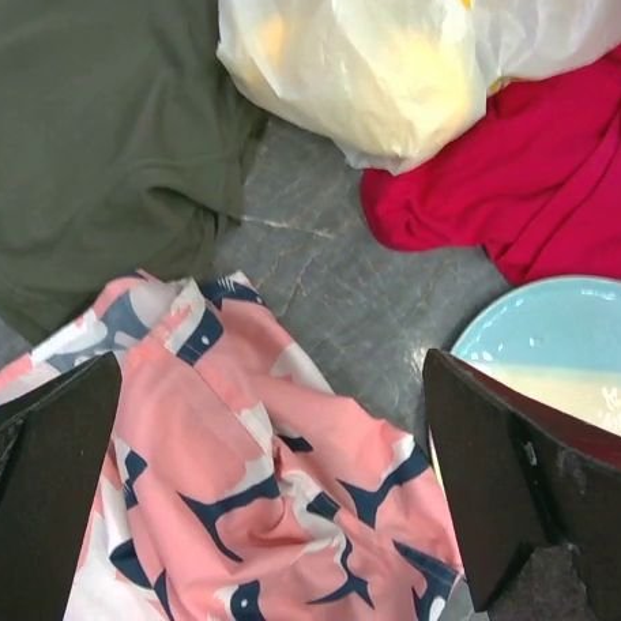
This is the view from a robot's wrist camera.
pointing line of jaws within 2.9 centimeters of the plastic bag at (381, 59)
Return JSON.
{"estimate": false}
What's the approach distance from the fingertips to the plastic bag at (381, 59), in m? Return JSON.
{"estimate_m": 0.199}
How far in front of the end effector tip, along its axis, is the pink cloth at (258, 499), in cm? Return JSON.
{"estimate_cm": 1.7}
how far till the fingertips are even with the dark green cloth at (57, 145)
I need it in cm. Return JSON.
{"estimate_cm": 20.8}
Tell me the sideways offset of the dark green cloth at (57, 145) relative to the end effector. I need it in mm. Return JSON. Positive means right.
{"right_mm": -136}
